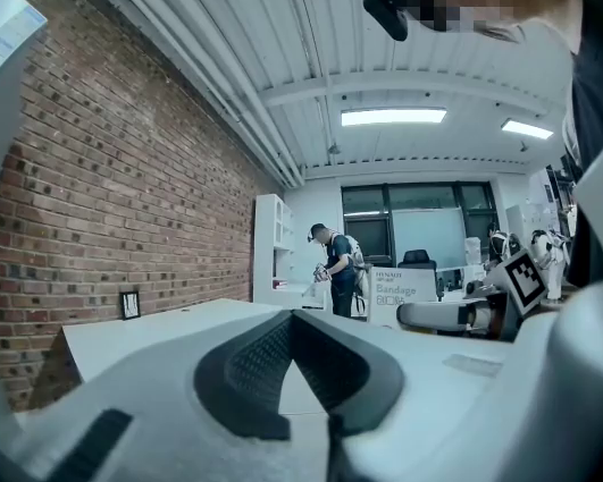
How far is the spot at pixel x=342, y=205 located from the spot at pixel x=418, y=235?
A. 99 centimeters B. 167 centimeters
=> B.
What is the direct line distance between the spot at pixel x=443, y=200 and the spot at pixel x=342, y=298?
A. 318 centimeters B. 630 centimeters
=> A.
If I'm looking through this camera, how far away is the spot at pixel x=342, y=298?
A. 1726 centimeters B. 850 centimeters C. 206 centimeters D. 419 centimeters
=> C.
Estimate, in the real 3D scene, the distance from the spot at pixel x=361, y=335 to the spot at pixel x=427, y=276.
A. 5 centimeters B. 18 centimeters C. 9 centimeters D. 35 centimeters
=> B.
